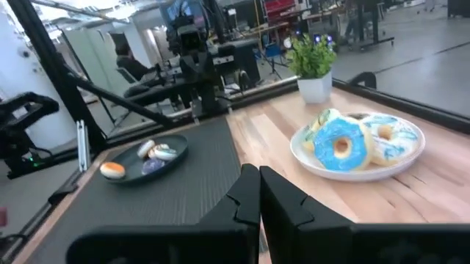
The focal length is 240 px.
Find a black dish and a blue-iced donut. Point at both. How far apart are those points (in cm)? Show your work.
Black dish: at (128, 158), depth: about 57.7 cm
Blue-iced donut: at (343, 141), depth: about 33.2 cm
Offset in the image plane: about 41.0 cm
Depth offset = 57.7 - 33.2 = 24.5 cm
Straight-line distance = sqrt(offset in the image plane^2 + depth offset^2) = sqrt(41.0^2 + 24.5^2) = 47.8 cm
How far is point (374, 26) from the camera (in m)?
3.72
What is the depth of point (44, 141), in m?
3.29
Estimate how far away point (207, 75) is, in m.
0.52
